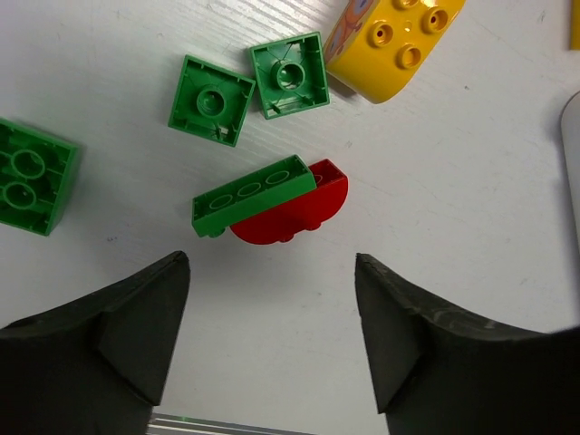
(1) Estimate the distance from the camera to the green lego at pixel x=212, y=95. Measure in mm.
Solution: around 160 millimeters
(2) What's the sideways correction so the jaws line up with the green lego at pixel x=212, y=95? Measure in mm.
Solution: 27 millimeters left
